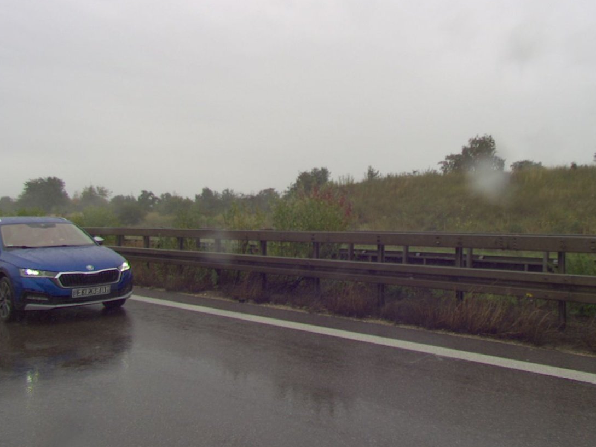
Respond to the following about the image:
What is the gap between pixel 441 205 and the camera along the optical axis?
37.7 meters

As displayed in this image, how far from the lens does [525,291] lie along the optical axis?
6.38m

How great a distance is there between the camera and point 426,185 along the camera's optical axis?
42630mm

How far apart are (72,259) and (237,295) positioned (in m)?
2.76

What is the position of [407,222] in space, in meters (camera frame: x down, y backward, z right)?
(-0.05, -37.04, 7.51)

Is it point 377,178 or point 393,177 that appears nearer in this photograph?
point 393,177

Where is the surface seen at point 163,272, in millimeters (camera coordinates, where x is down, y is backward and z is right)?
(1047, -12180, -2946)

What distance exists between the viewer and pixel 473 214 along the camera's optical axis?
34.7m

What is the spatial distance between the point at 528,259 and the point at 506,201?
27547 millimetres

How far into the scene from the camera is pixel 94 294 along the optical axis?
821cm

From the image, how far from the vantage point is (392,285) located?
790 cm

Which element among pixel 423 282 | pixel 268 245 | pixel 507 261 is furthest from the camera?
pixel 268 245

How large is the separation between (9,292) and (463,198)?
33.7 metres

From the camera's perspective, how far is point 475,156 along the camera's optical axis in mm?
77705

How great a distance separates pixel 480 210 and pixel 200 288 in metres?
28.2

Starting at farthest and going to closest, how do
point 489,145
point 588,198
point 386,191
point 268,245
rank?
point 489,145
point 386,191
point 588,198
point 268,245

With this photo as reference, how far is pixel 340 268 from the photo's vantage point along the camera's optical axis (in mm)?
8416

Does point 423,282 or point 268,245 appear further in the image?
point 268,245

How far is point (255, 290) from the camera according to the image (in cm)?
957

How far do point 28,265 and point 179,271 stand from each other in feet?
13.6

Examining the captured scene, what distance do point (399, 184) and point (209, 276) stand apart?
1388 inches

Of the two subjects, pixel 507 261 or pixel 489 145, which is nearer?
pixel 507 261

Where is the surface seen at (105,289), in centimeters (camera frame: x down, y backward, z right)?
(96, -833, -287)
